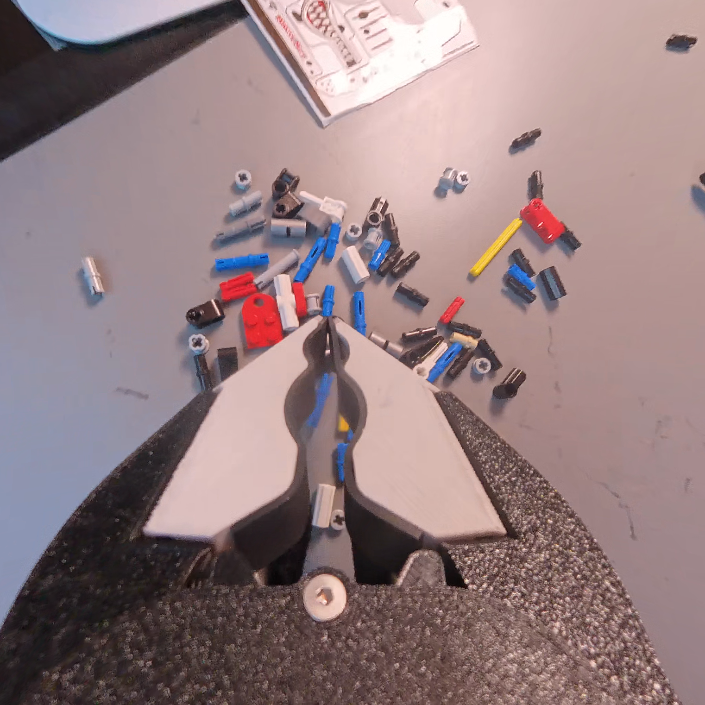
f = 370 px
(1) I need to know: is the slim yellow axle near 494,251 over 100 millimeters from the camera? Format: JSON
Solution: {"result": true}
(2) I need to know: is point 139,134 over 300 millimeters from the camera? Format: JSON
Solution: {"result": false}
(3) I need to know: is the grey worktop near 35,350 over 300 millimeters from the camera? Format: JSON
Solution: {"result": false}
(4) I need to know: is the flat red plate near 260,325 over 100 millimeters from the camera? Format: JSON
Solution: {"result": true}
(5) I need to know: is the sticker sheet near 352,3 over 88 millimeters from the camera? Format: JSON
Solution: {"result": true}
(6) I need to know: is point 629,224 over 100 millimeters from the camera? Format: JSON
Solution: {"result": true}
